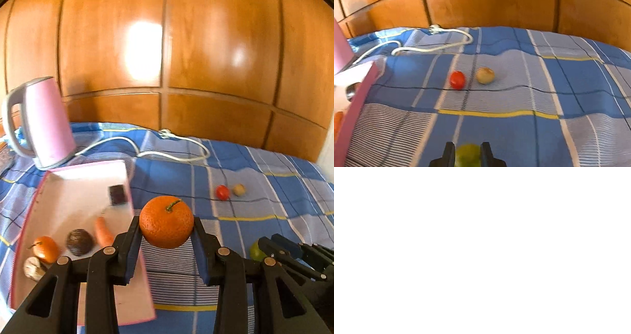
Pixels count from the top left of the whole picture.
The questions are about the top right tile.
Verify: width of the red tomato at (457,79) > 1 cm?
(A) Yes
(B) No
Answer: A
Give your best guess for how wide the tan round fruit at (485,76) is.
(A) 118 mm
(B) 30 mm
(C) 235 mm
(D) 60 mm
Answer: B
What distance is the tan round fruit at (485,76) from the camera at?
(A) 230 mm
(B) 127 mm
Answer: A
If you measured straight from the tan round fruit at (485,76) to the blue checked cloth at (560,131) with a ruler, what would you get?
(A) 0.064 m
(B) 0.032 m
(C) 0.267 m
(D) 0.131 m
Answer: D
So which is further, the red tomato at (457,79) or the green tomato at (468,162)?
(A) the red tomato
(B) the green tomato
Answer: A
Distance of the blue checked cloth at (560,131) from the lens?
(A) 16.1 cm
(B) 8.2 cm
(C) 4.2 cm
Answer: A
